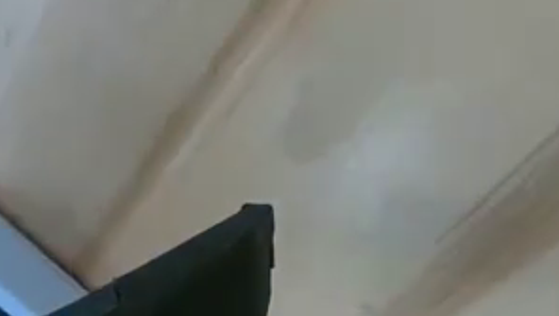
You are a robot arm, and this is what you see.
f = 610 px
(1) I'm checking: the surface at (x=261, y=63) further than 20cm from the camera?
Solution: no
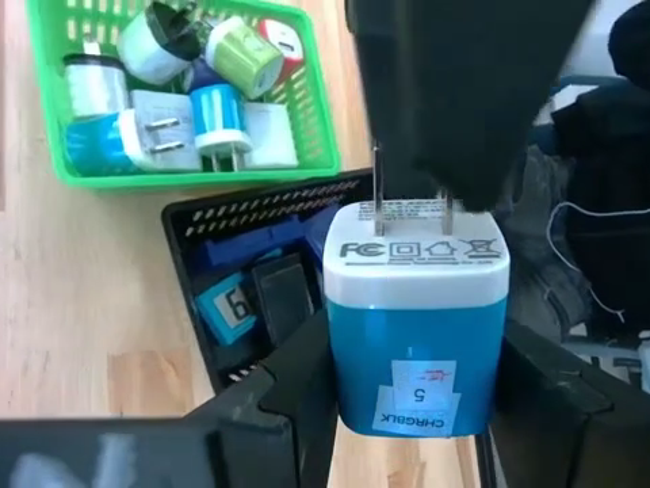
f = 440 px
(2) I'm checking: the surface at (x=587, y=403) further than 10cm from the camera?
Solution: no
